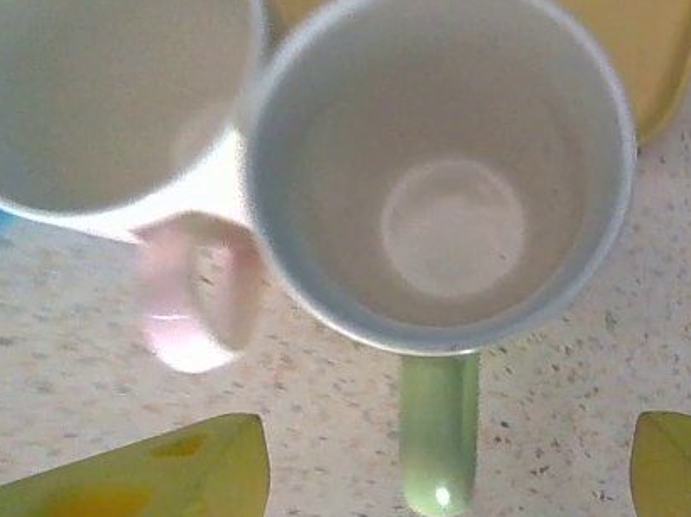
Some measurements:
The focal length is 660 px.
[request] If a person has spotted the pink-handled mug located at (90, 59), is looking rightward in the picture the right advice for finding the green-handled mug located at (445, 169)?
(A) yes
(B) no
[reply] A
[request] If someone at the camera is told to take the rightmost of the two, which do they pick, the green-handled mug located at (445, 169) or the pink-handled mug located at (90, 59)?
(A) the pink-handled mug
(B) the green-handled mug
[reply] B
